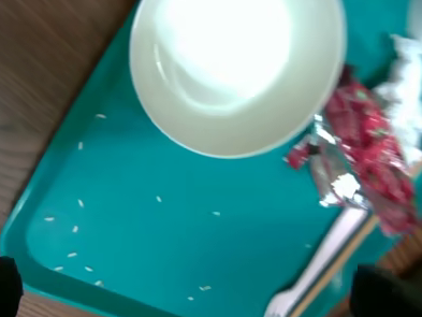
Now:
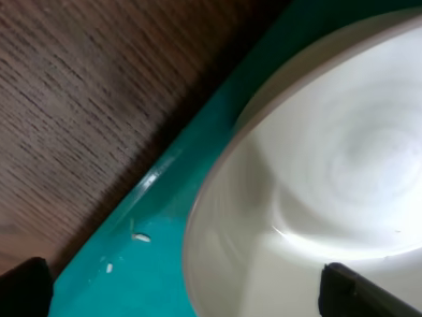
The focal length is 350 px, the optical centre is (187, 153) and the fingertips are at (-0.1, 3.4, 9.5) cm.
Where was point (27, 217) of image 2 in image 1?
[23, 115]
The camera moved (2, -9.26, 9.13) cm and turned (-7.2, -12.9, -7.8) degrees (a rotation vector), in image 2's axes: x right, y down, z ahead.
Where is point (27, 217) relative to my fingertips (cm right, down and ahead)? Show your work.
In image 1: (23, 115)
Lens distortion: small
With the camera's turn undone = (23, 115) rotated by (7.2, 12.9, 7.8) degrees = (117, 58)
Shift in y = 58 - 217 = -159 px
Pixels from centre = 58 - 153 = -95 px
Depth = (focal length * move down - pixels from centre * move ahead) / shift = (350 * (-9.26) - (-95) * 9.13) / (-159) = (-3241 - (-867.35)) / (-159) = -2373.65 / (-159) = 14.9 cm
Right of the camera = (x - centre x) * depth / focal length = (27 - 187) * 14.9 / 350 = -6.8 cm
Down from the camera = (y - centre y) * depth / focal length = (217 - 153) * 14.9 / 350 = 2.7 cm
From the fingertips = (right, down, depth) - fingertips = (-6.8, 2.7, 14.9) - (-0.1, 3.4, 9.5) = (-6.7, -0.7, 5.4) cm
If I closed now, would that point be between the fingertips? no
